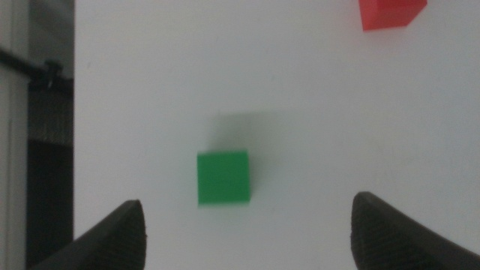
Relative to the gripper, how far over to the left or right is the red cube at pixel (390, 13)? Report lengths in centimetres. right 15.0 centimetres
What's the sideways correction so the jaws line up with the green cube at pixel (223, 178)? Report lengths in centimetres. left 2.0 centimetres
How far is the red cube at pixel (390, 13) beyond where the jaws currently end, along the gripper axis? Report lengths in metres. 0.269 metres
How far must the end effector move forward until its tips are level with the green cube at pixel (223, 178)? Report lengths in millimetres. 186 millimetres
